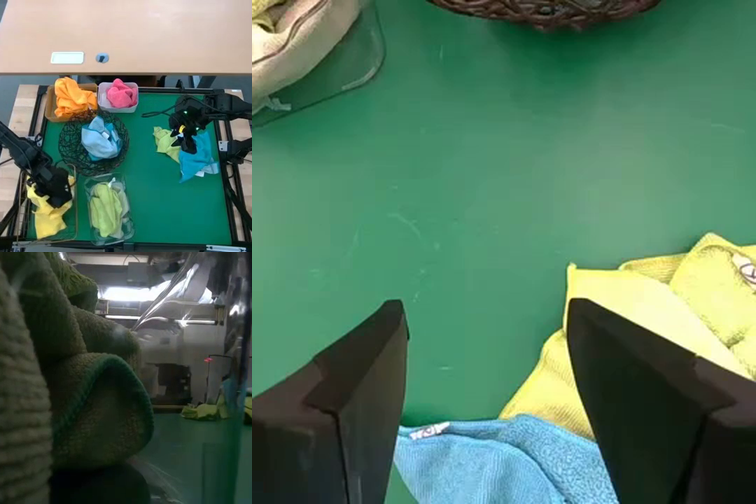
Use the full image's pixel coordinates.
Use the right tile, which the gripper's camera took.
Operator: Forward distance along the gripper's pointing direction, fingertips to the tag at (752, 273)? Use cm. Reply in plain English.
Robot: The forward distance from the fingertips along the approach axis to the tag at (752, 273) is 16.5 centimetres.
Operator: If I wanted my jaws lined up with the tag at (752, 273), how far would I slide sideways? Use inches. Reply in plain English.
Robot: The off-center distance of the tag at (752, 273) from the gripper centerline is 7.3 inches to the right.
